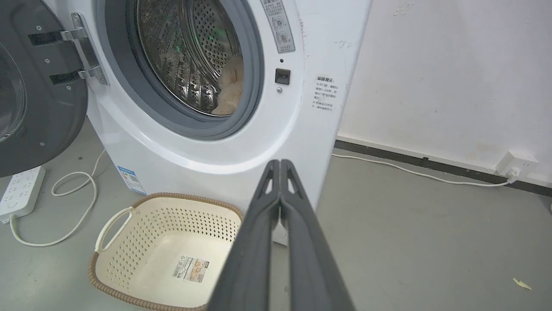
**Question:** Point to the plush laundry. It may not be in the frame, in which case answer "n/a".
**Answer:** column 228, row 92

**Question:** Tell me whether the point at column 214, row 202 is closer to the camera than the point at column 362, row 73.
**Answer:** yes

**Question:** Hey, which is nearer the camera, the point at column 417, row 99 or the point at column 158, row 133?
**Answer:** the point at column 158, row 133

